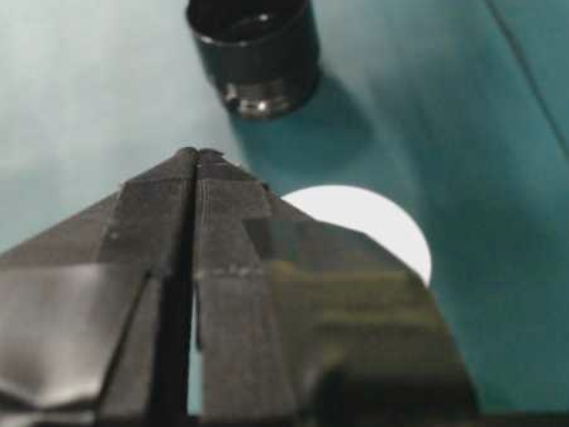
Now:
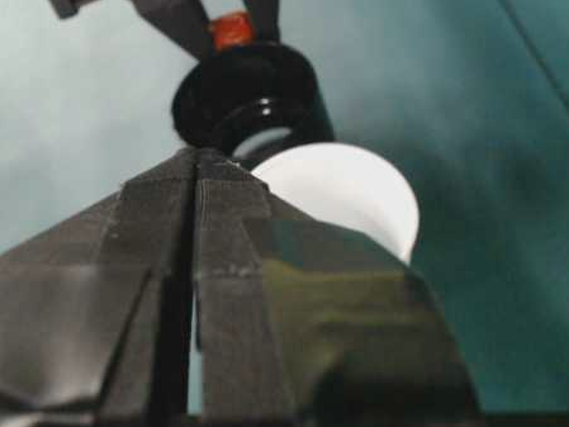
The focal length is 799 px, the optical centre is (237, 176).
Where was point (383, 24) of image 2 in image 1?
[405, 72]
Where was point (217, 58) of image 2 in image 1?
moved
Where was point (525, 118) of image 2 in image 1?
[539, 180]
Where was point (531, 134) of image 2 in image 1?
[544, 197]
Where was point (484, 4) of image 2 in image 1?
[507, 63]
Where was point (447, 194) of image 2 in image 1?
[456, 247]
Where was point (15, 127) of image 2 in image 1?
[28, 134]
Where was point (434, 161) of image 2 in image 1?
[445, 213]
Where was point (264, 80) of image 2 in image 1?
moved
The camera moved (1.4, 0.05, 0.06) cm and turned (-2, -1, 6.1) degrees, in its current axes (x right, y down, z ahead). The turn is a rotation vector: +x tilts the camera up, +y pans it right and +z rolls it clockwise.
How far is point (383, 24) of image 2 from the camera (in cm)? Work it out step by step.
In image 1: (405, 72)
Lens distortion: small
Without the rotation = (405, 72) rotated by (2, 1, -6.1) degrees = (407, 25)
Shift in x = 407 − 383 = 24 px
Pixels from centre = 407 − 237 = 170 px
Depth = (focal length × move right − pixels from centre × move ahead) / shift = (799 × 1.4 − 170 × 0.06) / 24 = (1118.6 − 10.2) / 24 = 1108.4 / 24 = 46.2 cm
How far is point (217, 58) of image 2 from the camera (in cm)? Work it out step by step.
In image 1: it moved, so can't triangulate
Depth by eye ≈ 37.5 cm
